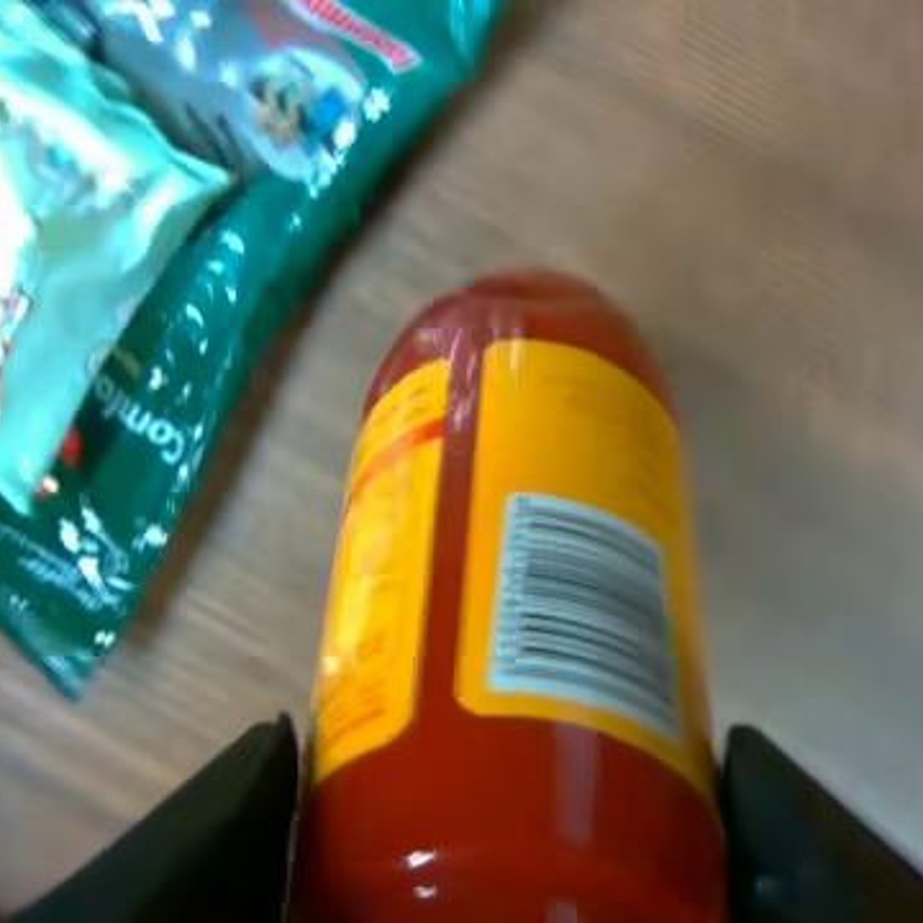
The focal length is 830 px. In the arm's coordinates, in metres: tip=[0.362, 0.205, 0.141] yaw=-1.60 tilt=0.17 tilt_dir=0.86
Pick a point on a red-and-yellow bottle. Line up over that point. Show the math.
Red-and-yellow bottle: at (516, 590)
Going straight down, the gripper lands at: (581, 413)
Gap right in the image ≈ 0.001 m
Gap up in the image ≈ 0.023 m (measured parallel to the ground, though from here the point appears below the landing spot)
Image right, in the arm's axes = (cos(yaw), sin(yaw)) = (cos(-1.60), sin(-1.60)) = (-0.029, -1.000)
Image up, in the arm's axes = (-sin(yaw), cos(yaw)) = (1.000, -0.029)
Move = gap right * image right + gap up * image up = 0.001 * (-0.029, -1.000) + 0.023 * (1.000, -0.029) = (0.023, -0.002) m
Goal = tip + move = (0.362, 0.205) + (0.023, -0.002) = (0.385, 0.203) m
Distance to move = sqrt(0.023^2 + (-0.002)^2) = 0.023 m
Lined up to begin with (within 0.02 m)? 0.023 >= 0.02, so no
